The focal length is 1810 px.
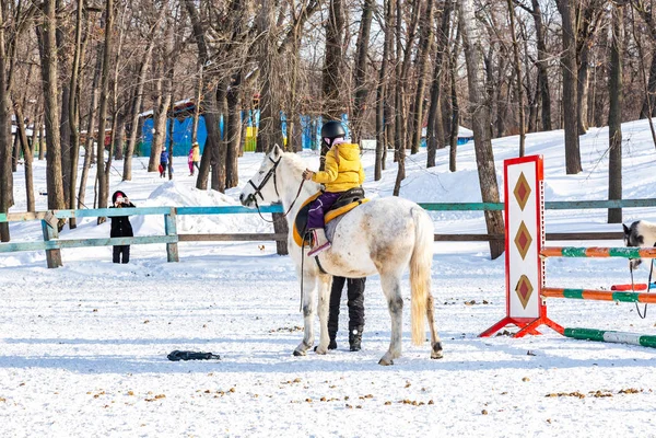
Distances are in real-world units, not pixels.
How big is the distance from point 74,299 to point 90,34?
30.5 meters

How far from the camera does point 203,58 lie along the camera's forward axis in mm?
48906

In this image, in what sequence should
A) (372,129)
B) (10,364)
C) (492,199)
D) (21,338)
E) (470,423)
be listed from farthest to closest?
1. (372,129)
2. (492,199)
3. (21,338)
4. (10,364)
5. (470,423)

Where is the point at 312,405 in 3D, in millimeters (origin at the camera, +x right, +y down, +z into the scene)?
(-114, 1343, 13062)

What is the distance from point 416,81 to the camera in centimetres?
7725

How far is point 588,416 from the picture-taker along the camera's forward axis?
39.6ft

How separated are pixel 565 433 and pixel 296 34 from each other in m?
25.0

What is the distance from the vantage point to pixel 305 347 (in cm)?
1777

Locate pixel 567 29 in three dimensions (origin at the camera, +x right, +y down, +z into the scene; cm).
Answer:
(767, -606, 5791)

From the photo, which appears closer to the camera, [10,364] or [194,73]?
[10,364]

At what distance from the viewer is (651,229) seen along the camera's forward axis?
21.0m

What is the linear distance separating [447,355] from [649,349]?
6.57 feet

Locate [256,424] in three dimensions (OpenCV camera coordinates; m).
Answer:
(-0.47, 1.35, 11.94)

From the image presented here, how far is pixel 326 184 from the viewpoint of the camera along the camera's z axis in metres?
17.6

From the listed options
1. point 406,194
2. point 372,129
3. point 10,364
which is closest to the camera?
point 10,364

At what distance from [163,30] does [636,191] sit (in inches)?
881

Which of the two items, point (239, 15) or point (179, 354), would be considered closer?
point (179, 354)

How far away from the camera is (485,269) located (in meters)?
34.9

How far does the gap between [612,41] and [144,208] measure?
1126 centimetres

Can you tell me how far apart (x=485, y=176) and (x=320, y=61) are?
25.9 ft

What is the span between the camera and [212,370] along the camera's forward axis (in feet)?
53.0

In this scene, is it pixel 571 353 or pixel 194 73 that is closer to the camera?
pixel 571 353

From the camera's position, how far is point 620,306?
25.2m
